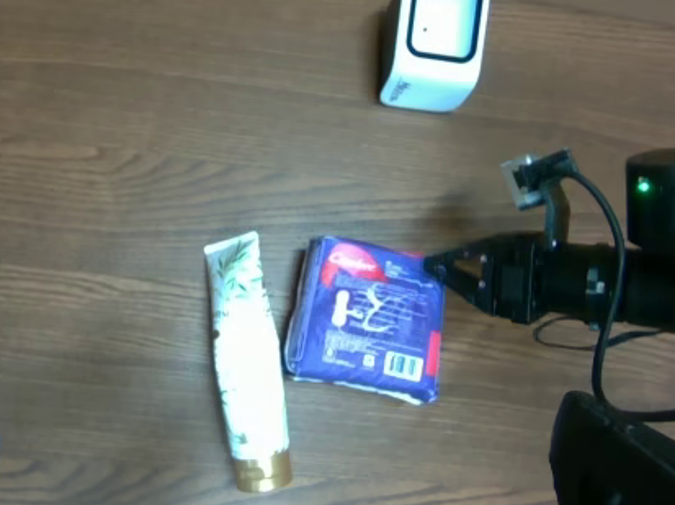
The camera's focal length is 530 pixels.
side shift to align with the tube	left: 16 mm
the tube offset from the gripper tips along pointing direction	283 mm
